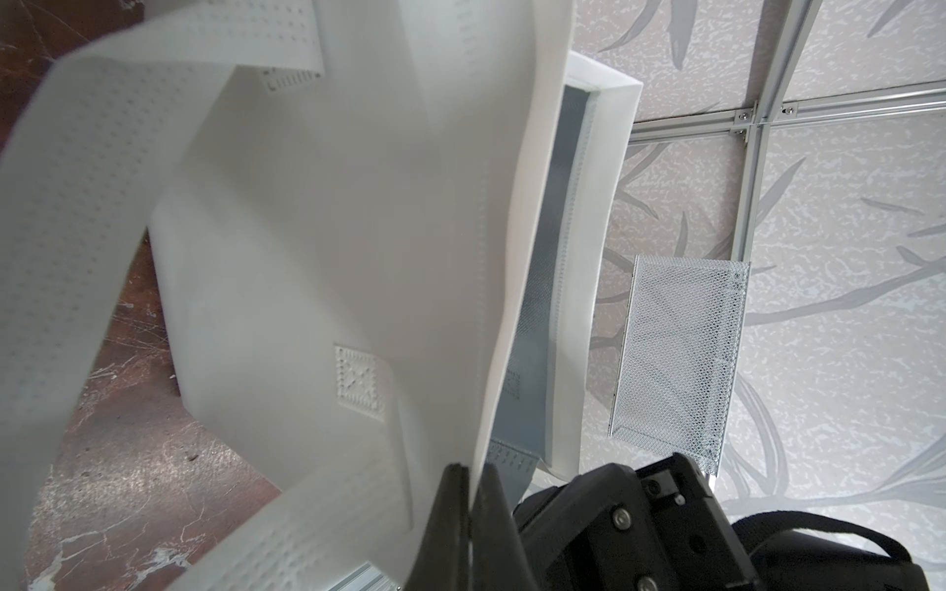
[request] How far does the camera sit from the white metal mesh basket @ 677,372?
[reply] Close to 26.2 inches.
